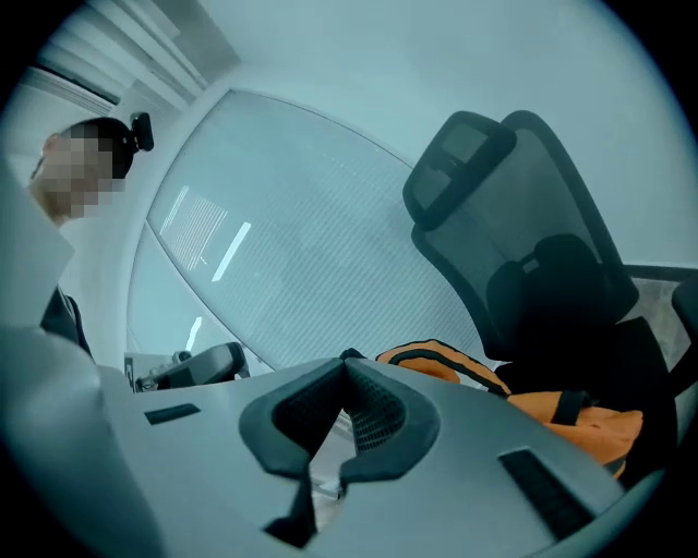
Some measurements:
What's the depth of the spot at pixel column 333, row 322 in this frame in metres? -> 0.660
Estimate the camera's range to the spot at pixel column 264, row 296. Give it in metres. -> 0.667
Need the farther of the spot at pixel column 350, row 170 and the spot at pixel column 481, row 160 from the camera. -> spot at pixel column 350, row 170
